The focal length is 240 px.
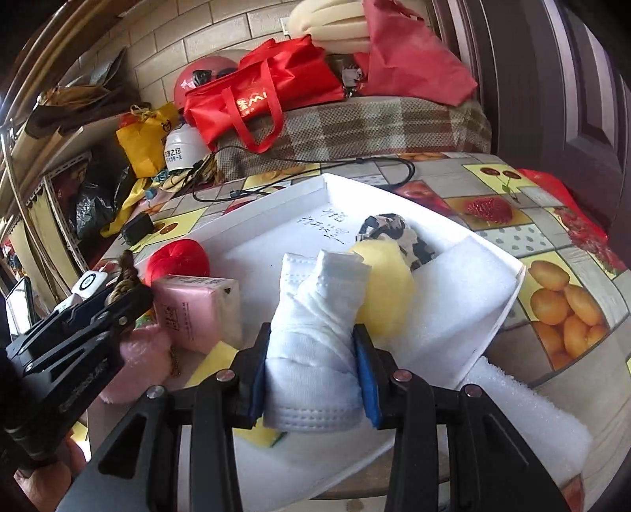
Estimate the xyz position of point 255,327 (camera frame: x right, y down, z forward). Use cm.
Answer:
(-4.4, 5.3, 17.1)

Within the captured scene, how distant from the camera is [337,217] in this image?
0.28 metres

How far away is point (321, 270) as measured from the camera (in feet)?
0.34

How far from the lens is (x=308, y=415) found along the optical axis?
2.81 inches

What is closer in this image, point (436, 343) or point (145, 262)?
point (436, 343)

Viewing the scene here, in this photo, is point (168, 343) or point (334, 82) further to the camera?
point (334, 82)

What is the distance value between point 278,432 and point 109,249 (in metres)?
0.53

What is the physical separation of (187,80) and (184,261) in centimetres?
69.1

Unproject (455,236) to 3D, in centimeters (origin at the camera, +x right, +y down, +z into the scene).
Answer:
(10.9, -1.6, 16.7)

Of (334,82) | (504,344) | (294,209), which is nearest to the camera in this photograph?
(504,344)

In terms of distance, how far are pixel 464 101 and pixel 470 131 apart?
8.1 centimetres

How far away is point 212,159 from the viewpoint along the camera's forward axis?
0.65 meters

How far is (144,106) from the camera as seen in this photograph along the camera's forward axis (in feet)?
2.20

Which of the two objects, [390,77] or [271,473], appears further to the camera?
[390,77]

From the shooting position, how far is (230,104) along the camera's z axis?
0.48 meters

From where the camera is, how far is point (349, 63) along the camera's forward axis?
55.3 cm

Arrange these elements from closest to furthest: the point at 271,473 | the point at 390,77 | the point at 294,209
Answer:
the point at 271,473 → the point at 294,209 → the point at 390,77

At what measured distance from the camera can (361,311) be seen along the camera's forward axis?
0.384 feet

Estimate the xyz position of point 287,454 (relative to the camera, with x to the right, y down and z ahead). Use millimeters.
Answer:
(-15, 104, 96)

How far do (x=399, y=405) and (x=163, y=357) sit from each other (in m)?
0.14

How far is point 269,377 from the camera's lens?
79 mm

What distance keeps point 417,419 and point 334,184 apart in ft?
0.87
